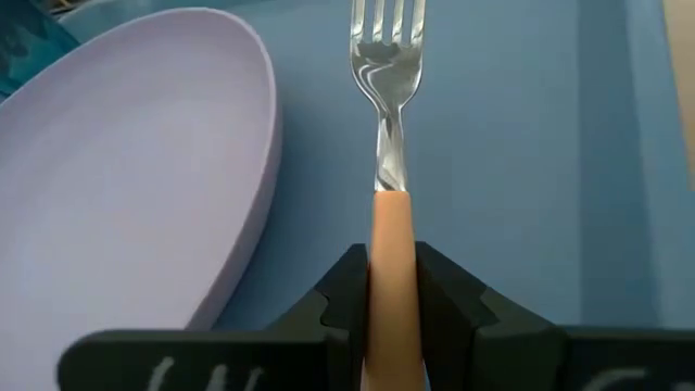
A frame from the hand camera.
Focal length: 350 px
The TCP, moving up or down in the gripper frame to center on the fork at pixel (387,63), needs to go 2.2 inches up.
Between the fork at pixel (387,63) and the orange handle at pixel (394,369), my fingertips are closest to the orange handle.
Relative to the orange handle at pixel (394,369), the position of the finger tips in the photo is higher.
